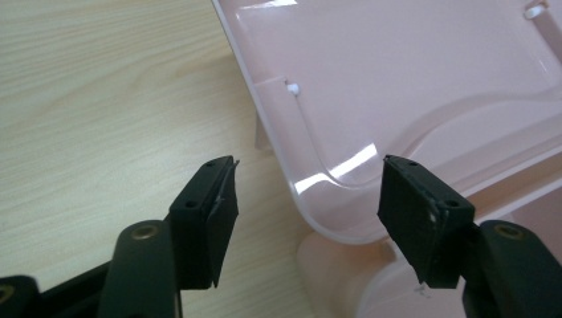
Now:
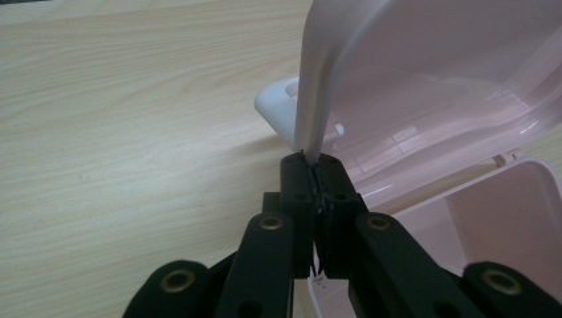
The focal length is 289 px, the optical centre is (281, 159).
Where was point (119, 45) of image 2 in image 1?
[34, 34]
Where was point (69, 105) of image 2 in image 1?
out of view
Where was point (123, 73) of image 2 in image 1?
[45, 72]
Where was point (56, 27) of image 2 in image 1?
out of view
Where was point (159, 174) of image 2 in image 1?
[110, 204]
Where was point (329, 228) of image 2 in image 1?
on the gripper
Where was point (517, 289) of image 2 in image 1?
on the gripper
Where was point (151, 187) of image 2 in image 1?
[101, 223]
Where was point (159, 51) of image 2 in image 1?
[93, 37]
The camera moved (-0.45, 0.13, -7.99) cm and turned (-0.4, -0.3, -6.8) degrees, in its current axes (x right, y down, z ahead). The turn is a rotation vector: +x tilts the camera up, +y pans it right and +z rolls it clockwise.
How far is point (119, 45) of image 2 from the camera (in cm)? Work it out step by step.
Same point in image 1: (34, 34)
Lens distortion: small
With the camera's turn undone = (34, 34) rotated by (0.4, 0.3, 6.8) degrees = (52, 4)
Shift in x = 52 - 119 = -67 px
Pixels from centre = 52 - 281 = -229 px
Depth = (focal length × move right - pixels from centre × move ahead) / shift = (289 × (-0.45) - (-229) × (-7.99)) / (-67) = (-130.05 - 1829.71) / (-67) = -1959.76 / (-67) = 29.3 cm
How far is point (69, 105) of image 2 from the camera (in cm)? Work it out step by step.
Same point in image 1: out of view, so can't triangulate
Depth by eye ≈ 27.9 cm
